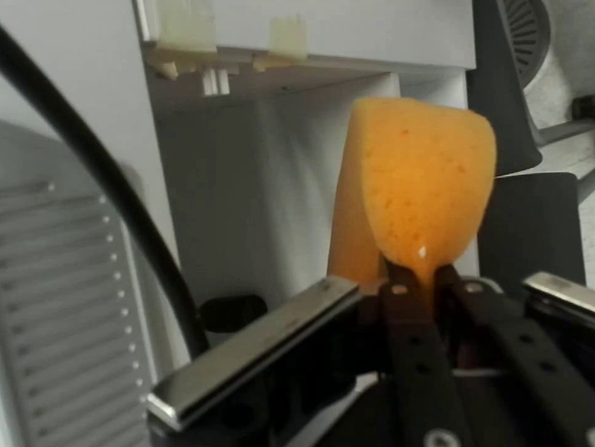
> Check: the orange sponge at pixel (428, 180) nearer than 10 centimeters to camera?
no
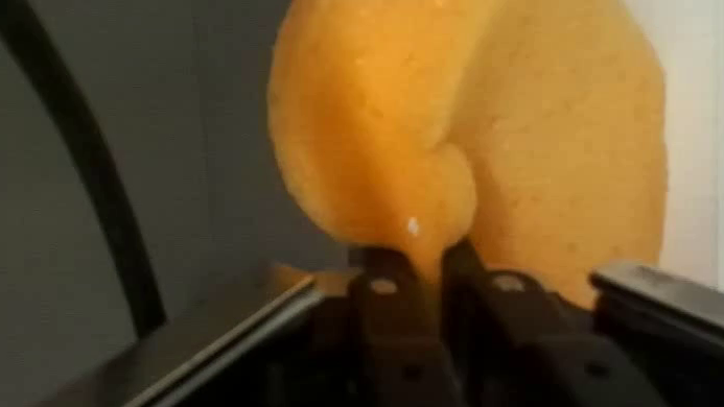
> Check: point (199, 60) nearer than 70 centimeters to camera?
yes
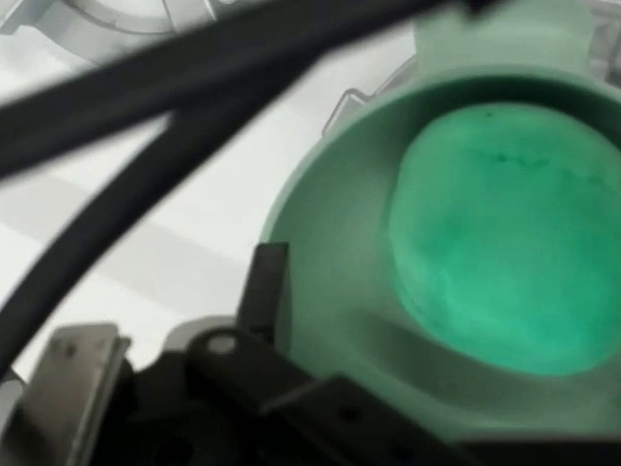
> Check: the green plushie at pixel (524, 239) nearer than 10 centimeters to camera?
no
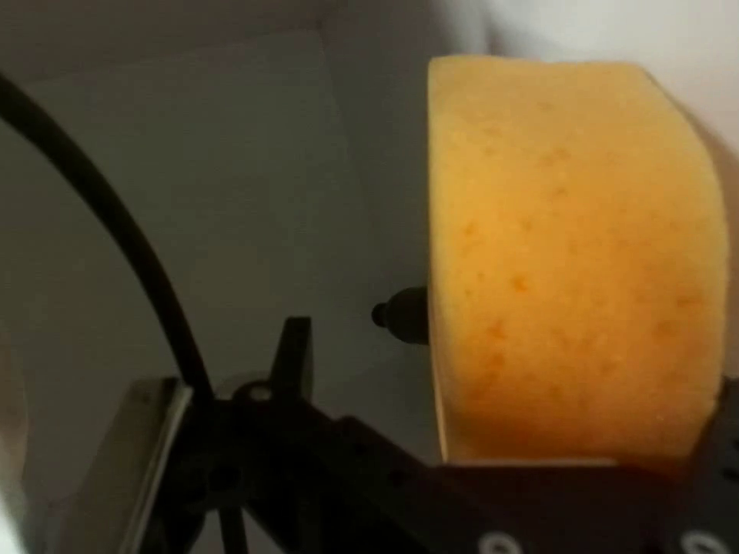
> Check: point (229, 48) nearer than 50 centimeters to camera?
yes
